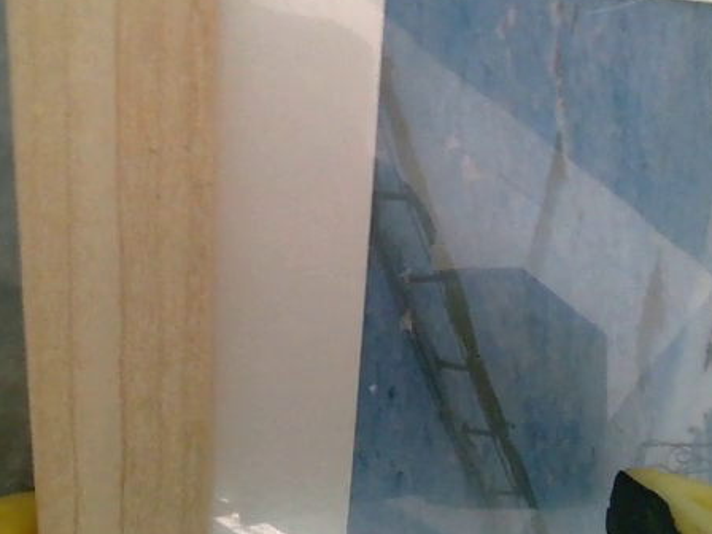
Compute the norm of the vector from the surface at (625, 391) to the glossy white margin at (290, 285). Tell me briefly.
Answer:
About 5.9 cm, straight-line.
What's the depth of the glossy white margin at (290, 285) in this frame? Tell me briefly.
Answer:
Roughly 8.7 cm from the viewpoint.
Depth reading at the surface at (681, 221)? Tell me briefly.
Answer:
10.0 cm, roughly.
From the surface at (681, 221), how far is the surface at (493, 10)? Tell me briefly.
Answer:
The distance is about 4.5 cm.
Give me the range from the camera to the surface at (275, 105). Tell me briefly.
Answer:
Somewhere near 8.1 cm.
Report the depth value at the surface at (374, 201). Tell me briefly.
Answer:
Estimated at 8.7 cm.
